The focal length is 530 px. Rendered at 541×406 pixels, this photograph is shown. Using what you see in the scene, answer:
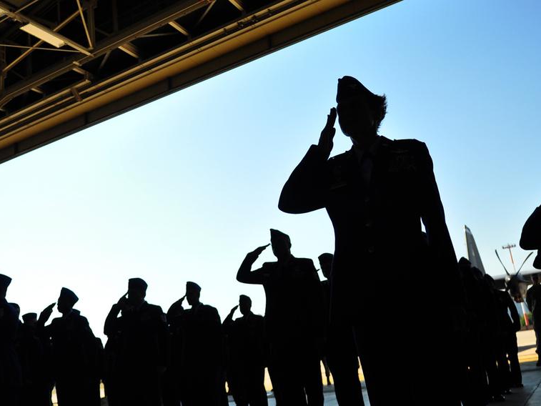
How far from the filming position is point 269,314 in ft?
16.1

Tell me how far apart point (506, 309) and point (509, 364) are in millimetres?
889

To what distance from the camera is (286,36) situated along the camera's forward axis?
9232 millimetres

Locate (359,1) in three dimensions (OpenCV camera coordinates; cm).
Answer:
(144, -325, 858)

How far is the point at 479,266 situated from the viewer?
36660mm

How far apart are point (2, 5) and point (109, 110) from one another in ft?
9.77

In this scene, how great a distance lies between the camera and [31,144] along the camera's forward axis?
12.4 meters

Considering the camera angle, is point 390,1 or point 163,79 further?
point 163,79

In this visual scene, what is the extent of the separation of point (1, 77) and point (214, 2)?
15.9ft

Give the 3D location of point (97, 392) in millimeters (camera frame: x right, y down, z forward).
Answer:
(-2282, 2505, 7061)

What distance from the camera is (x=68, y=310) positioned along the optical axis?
7.06 meters

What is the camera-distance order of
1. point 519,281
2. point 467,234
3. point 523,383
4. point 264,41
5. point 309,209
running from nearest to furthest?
point 309,209 < point 523,383 < point 264,41 < point 519,281 < point 467,234

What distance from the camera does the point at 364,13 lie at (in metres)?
8.54

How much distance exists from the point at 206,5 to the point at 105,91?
307 centimetres

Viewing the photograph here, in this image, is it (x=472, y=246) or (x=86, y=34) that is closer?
(x=86, y=34)

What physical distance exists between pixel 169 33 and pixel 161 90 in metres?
1.17

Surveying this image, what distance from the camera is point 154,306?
225 inches

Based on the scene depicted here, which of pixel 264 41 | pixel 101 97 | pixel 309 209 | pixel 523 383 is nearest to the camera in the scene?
pixel 309 209

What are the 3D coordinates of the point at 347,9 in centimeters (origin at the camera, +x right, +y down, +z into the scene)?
(126, -315, 866)

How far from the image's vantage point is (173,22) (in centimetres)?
951

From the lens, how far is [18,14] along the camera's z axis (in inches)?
362

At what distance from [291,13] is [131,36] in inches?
114

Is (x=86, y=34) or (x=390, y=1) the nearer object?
(x=390, y=1)
